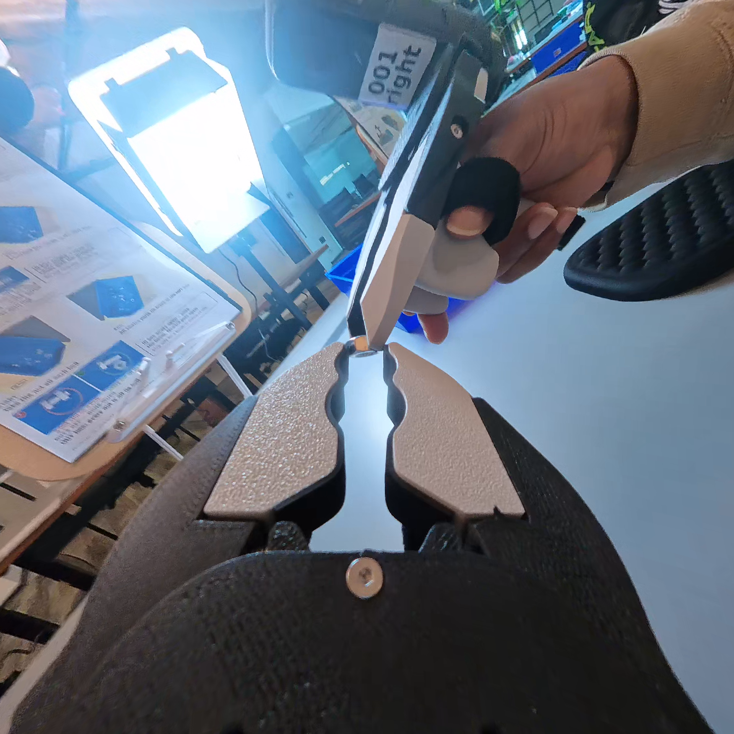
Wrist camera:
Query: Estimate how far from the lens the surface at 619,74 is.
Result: Maybe 6.2 in.
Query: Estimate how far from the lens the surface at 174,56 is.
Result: Maybe 17.9 in.
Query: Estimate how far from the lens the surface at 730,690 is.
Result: Maybe 4.3 in.
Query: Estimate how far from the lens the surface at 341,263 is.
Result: Maybe 25.8 in.
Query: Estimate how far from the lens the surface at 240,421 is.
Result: Maybe 3.4 in.
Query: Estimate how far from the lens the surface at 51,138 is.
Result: Maybe 116.2 in.
